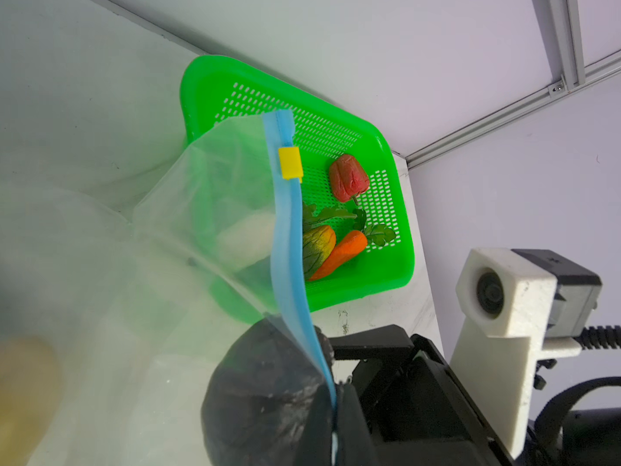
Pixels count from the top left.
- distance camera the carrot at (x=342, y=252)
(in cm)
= 46
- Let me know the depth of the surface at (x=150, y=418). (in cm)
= 28
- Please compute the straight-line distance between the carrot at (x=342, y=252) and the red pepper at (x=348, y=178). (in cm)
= 13
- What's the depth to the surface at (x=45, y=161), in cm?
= 28
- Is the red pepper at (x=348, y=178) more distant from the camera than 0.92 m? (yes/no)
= No.
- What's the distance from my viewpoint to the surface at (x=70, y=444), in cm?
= 25
